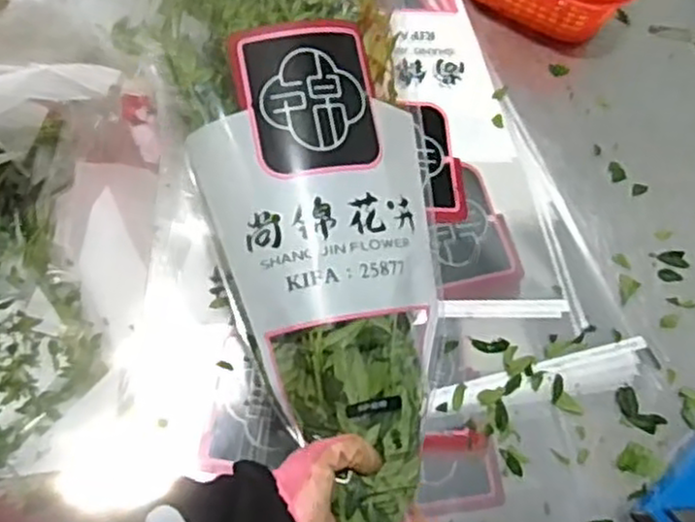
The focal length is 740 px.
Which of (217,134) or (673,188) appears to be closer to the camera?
(217,134)

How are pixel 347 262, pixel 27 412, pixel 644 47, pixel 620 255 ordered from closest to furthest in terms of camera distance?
pixel 347 262 < pixel 620 255 < pixel 644 47 < pixel 27 412

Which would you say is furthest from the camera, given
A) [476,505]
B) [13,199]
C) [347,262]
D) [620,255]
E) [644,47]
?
[13,199]

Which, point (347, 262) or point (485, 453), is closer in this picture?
point (347, 262)

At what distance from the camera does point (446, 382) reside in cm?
71.9

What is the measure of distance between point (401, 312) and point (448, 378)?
0.150m

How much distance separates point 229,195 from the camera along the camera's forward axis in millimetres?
599

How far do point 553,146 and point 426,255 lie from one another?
0.265 meters

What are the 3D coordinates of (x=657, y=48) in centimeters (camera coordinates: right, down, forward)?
(36.2, -25.0, 88.4)

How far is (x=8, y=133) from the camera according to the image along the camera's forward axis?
3.622ft

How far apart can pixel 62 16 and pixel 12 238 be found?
1.202 ft

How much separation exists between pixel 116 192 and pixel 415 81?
0.453 metres

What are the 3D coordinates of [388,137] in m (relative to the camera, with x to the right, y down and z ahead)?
(0.035, -0.106, 0.633)

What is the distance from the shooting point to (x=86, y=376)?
0.980m

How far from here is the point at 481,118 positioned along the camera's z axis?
0.810 metres

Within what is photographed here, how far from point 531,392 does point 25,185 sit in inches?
34.30

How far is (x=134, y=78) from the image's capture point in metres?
0.974

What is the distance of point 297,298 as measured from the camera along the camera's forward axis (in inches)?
22.83

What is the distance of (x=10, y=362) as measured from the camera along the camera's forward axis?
3.333 ft

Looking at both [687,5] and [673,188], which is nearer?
[673,188]

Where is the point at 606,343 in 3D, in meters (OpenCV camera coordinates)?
(0.258, 0.083, 0.757)

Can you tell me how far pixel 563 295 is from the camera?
0.766m

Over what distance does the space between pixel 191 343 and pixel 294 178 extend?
0.210 meters
